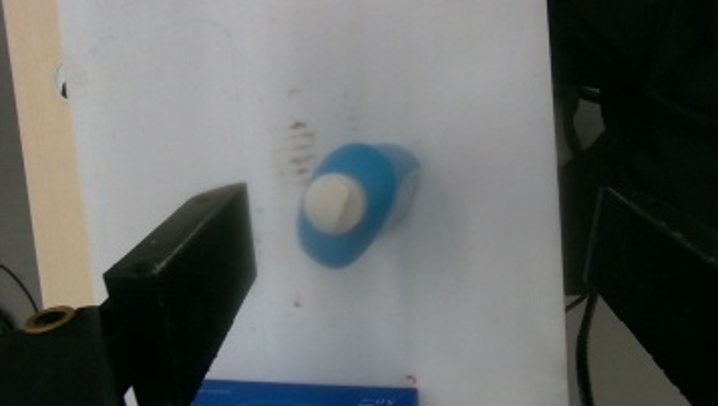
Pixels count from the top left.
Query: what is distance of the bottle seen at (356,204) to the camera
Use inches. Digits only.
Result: 9.2
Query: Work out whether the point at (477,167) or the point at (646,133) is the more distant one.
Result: point at (646,133)
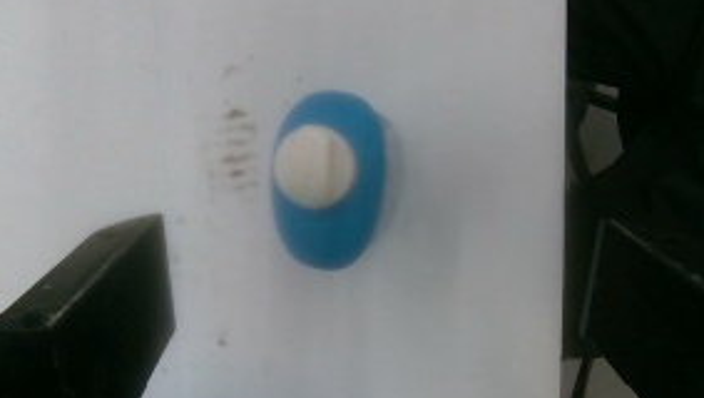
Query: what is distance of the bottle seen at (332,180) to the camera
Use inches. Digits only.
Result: 8.4
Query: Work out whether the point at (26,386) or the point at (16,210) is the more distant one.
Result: point at (16,210)
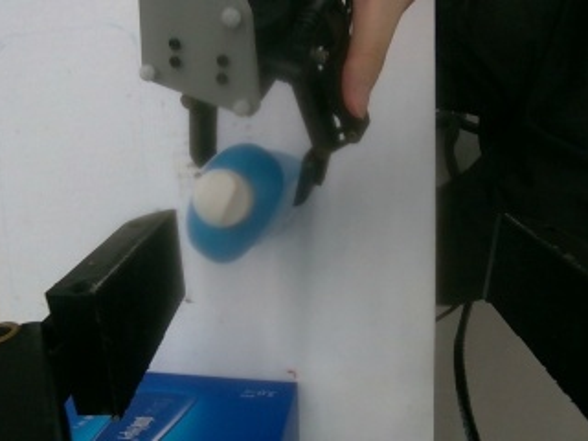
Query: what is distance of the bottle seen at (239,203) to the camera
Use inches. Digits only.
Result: 8.7
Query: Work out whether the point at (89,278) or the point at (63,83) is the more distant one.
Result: point at (63,83)
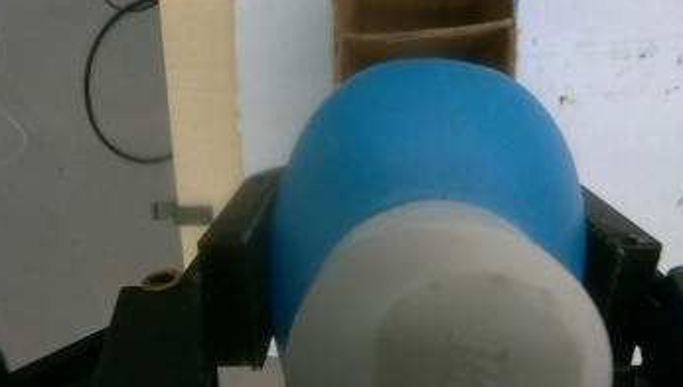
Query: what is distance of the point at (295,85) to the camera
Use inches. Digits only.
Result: 16.3
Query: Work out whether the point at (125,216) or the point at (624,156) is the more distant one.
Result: point at (125,216)
